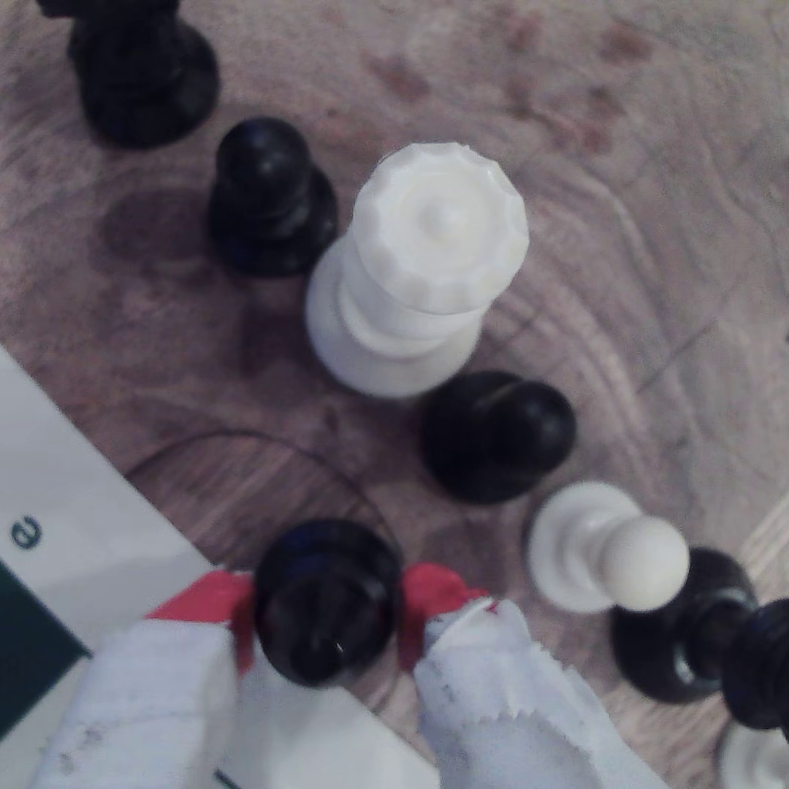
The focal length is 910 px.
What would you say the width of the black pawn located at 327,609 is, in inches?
Probably around 0.7 in.
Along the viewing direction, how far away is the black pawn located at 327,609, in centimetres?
The camera is 10.4 cm from the black pawn located at 327,609.
